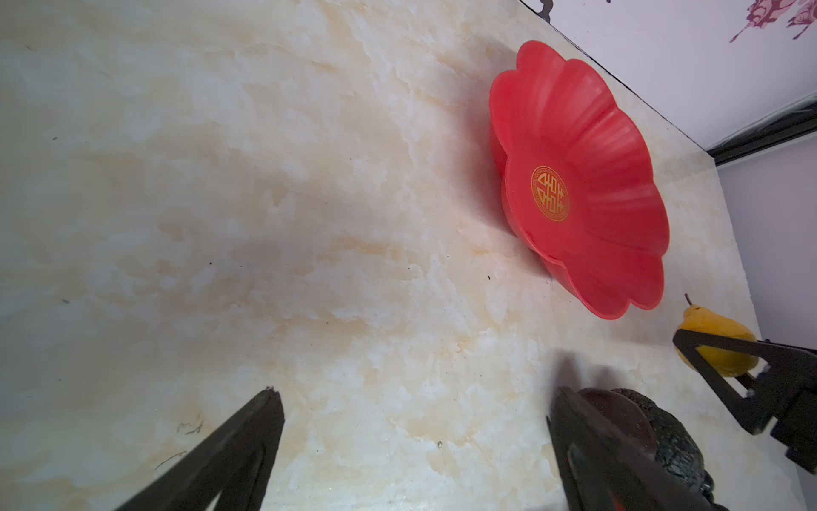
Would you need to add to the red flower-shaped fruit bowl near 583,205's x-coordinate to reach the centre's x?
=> no
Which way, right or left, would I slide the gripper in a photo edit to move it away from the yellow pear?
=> left
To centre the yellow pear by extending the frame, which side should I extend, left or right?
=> right
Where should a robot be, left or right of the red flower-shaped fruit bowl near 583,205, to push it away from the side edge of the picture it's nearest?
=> right
